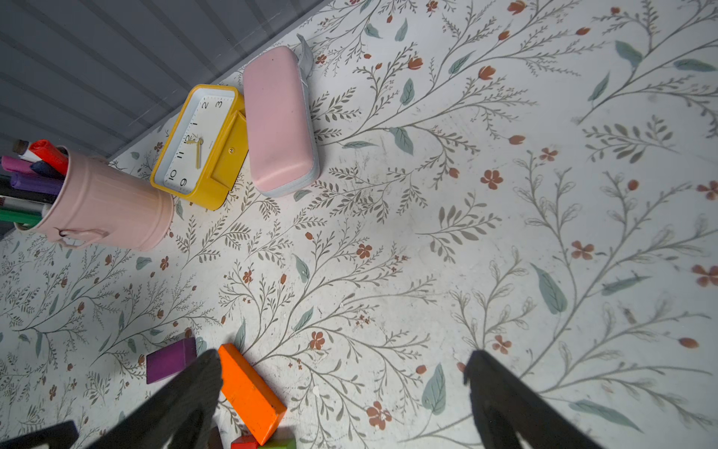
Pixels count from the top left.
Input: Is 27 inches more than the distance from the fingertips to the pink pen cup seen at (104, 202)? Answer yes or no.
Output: yes
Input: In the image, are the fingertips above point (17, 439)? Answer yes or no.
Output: yes
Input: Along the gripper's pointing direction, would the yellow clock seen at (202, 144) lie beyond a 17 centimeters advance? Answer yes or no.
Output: yes
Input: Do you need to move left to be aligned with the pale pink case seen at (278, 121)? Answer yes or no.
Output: yes
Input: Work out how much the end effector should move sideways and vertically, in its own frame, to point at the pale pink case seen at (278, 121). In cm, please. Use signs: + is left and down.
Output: (7.8, -5.6)
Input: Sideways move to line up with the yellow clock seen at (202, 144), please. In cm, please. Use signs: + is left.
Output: 19.3
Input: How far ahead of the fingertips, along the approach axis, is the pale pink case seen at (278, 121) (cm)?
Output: 22.5
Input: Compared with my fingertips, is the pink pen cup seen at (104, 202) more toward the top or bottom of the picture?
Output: top
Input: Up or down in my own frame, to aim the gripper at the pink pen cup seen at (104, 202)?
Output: down
